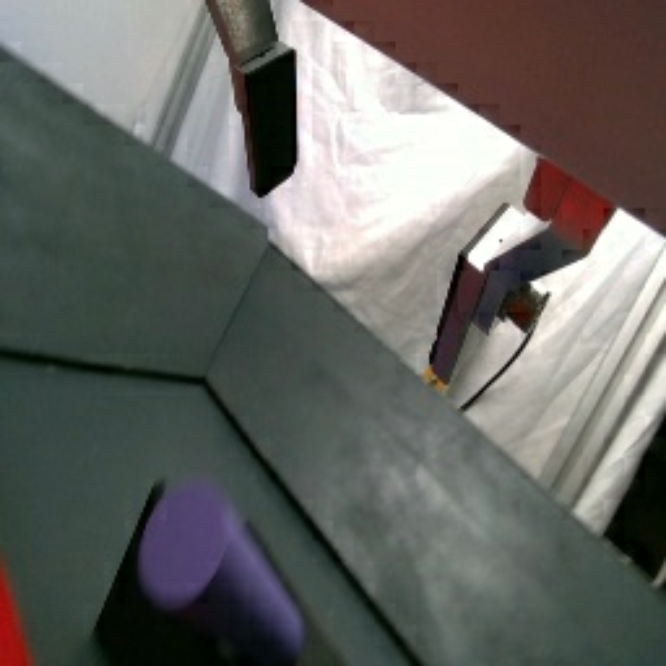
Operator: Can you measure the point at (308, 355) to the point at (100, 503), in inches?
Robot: approx 12 in
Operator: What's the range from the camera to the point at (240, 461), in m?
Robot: Roughly 0.44 m from the viewpoint.
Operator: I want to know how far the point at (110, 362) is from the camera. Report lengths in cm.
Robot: That's 41 cm.
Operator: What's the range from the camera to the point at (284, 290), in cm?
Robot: 60 cm, roughly.
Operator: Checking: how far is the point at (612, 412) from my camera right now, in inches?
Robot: Around 18 in.
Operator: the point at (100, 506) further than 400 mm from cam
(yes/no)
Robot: no
